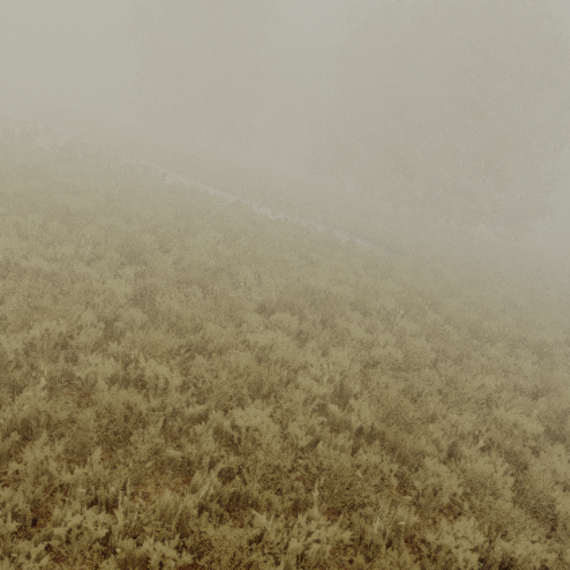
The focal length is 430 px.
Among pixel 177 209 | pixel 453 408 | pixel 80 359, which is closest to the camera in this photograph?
pixel 80 359

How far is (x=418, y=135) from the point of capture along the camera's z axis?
3096 centimetres

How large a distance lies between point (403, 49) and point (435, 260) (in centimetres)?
1979

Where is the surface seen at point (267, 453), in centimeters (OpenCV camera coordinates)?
(-17, 167, 434)

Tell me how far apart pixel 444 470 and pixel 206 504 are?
8.52 ft

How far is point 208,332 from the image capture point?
22.3ft

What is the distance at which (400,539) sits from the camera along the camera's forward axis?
4242 millimetres

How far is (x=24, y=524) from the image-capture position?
353 cm

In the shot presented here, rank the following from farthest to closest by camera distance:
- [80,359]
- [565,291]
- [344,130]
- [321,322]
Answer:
[344,130], [565,291], [321,322], [80,359]

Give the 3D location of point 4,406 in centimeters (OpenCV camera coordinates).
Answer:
(-261, 112, 409)

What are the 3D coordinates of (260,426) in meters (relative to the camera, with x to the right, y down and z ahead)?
(-0.26, 1.55, 4.81)

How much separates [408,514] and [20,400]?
3922mm

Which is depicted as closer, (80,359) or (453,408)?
(80,359)

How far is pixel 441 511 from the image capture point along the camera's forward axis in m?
5.02

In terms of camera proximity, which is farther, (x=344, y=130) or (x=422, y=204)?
(x=344, y=130)

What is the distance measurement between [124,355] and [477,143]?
34.2m

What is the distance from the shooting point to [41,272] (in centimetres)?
712

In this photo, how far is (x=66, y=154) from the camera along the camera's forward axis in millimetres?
17541

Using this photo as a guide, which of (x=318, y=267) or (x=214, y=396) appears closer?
(x=214, y=396)
